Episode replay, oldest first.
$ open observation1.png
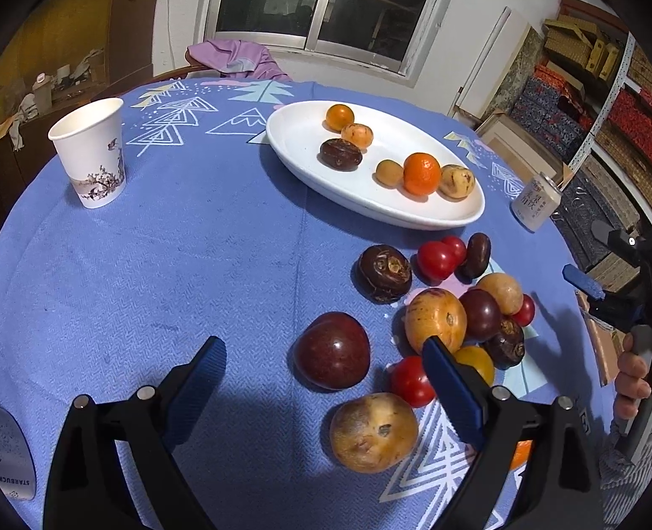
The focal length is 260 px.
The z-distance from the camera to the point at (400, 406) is 10.9 cm.
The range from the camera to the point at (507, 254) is 26.6 cm.
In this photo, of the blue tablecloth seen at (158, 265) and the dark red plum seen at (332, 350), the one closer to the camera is the dark red plum.
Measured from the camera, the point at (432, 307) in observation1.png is 14.2 cm away.
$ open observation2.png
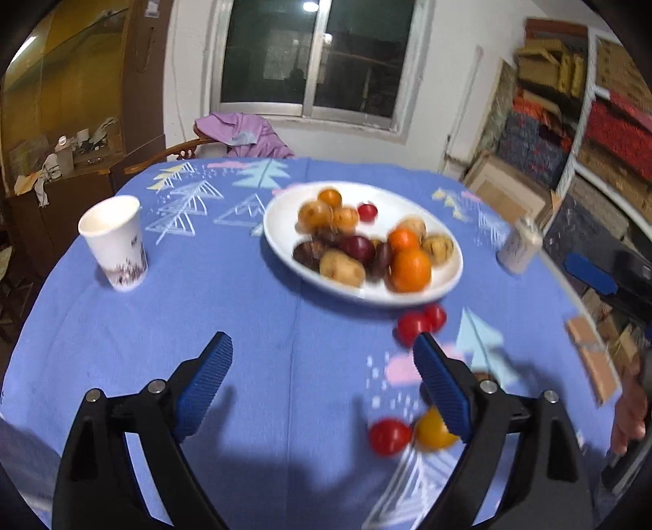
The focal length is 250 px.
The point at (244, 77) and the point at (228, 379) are 151.8 cm apart.
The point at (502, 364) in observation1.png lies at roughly 16.1 cm from the camera.
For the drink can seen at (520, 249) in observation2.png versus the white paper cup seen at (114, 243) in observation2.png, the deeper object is the drink can.
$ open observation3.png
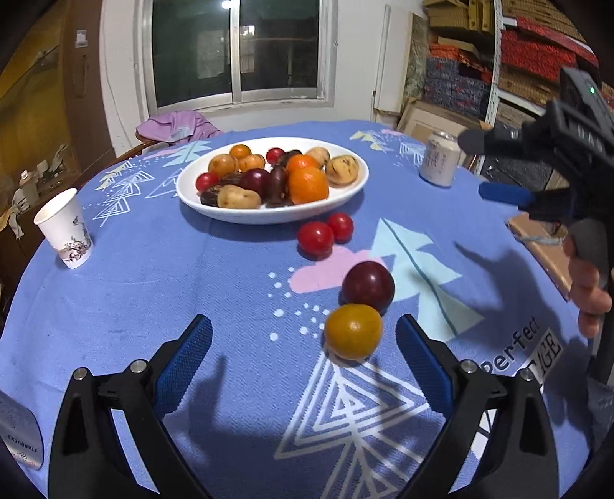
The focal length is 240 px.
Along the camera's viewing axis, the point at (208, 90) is 110.8 cm out.
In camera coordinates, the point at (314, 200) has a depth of 23.1 cm.
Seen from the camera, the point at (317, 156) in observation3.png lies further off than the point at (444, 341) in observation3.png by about 14.4 cm.
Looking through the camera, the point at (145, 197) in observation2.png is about 35.6 cm away.
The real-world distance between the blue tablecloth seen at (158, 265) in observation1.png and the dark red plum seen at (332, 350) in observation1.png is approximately 12.7 cm.
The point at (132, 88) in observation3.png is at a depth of 80.3 cm.
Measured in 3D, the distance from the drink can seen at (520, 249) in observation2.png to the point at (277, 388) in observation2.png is 40.9 cm.
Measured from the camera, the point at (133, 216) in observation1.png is 16.8 cm away.
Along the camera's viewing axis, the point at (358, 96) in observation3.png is 125.7 cm out.
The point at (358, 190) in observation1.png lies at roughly 23.8 cm from the camera.
